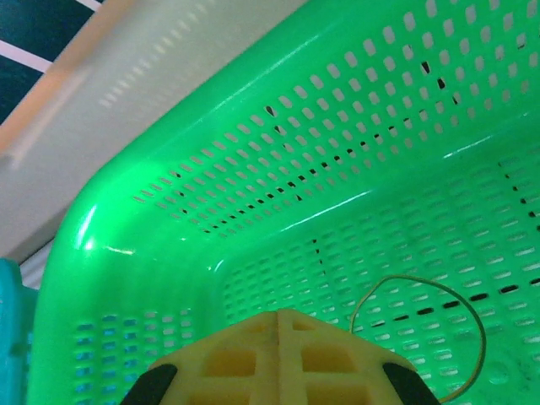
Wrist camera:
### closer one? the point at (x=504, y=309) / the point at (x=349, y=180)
the point at (x=504, y=309)

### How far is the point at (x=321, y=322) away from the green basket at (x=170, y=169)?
about 10.9 centimeters

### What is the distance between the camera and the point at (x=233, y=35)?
about 22.0 centimeters

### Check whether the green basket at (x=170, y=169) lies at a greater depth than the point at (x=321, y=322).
yes

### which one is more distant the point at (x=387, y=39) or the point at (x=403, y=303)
the point at (x=403, y=303)

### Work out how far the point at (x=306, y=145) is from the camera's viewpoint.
about 15.9 centimeters

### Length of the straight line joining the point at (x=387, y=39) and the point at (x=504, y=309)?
about 12.0 centimeters

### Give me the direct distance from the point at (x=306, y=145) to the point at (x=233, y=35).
about 11.3 centimeters

